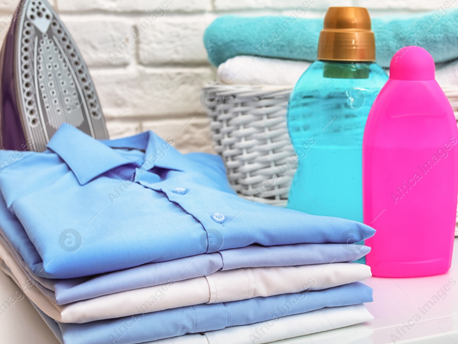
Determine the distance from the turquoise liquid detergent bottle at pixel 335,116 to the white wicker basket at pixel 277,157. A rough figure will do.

Approximately 12 cm

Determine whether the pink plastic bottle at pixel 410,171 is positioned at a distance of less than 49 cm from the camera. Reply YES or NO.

NO

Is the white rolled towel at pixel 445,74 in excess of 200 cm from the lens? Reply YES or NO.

NO

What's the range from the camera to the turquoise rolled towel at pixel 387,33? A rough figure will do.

Approximately 87 cm

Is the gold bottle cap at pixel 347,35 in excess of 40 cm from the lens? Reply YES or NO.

YES

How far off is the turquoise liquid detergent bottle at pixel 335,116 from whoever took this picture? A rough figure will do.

Approximately 83 cm

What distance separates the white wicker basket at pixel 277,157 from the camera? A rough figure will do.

Approximately 91 cm

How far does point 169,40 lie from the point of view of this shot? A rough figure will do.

Approximately 104 cm

